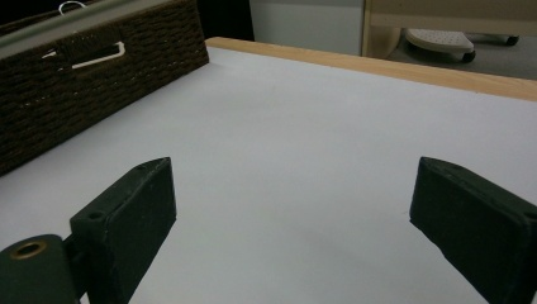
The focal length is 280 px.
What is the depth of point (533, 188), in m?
0.226
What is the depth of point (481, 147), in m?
0.268
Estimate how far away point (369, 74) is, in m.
0.409
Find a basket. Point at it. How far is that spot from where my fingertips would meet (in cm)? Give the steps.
Where the fingertips would meet: at (289, 167), depth ≈ 11.2 cm
Basket: at (58, 98), depth ≈ 36.5 cm
Forward = object depth - fingertip depth = 36.5 - 11.2 = 25.3 cm
Right of the fingertips ≈ -28.8 cm
Down from the fingertips ≈ -7.8 cm
Distance = √(forward² + right² + down²) = √(25.3² + (-28.8)² + (-7.8)²) = 39.1 cm
